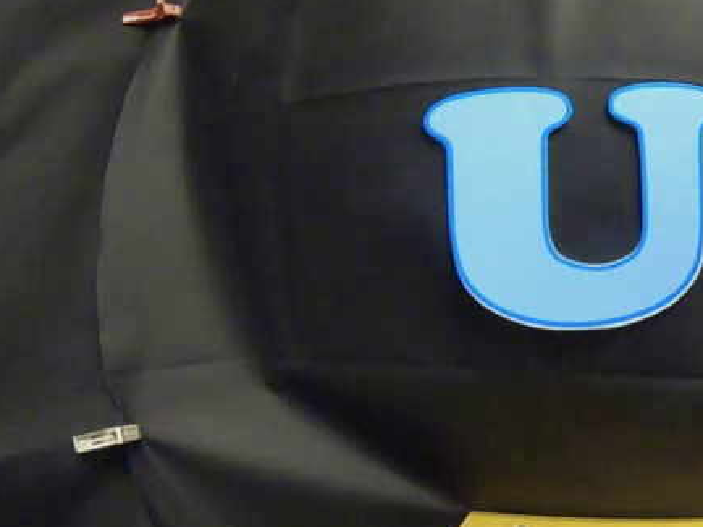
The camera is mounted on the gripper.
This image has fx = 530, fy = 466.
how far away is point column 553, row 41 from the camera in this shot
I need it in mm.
524 mm
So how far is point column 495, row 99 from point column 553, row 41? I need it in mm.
106 mm
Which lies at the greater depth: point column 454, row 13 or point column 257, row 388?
Point column 257, row 388
